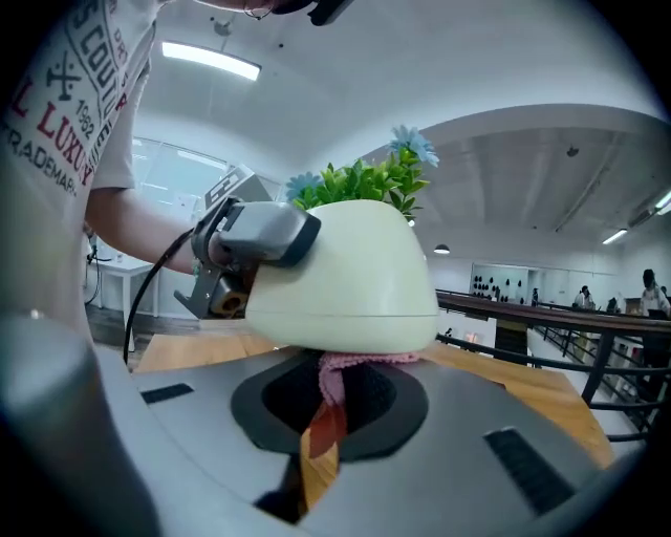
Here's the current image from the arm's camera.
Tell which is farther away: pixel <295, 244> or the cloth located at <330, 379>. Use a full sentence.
Out of pixel <295, 244> and the cloth located at <330, 379>, the one further from the camera is the cloth located at <330, 379>.
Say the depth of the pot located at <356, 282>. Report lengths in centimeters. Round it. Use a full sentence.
The distance from the camera to the pot located at <356, 282> is 7 cm.
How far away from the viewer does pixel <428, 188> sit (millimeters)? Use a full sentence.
Relative to the camera, pixel <428, 188> sits at a depth of 3454 mm.
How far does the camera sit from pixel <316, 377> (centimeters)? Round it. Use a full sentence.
The estimated depth of pixel <316, 377> from the camera is 8 cm.
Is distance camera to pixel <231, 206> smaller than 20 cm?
yep
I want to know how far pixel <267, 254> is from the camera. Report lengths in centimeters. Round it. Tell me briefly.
The camera sees pixel <267, 254> at a depth of 7 cm.
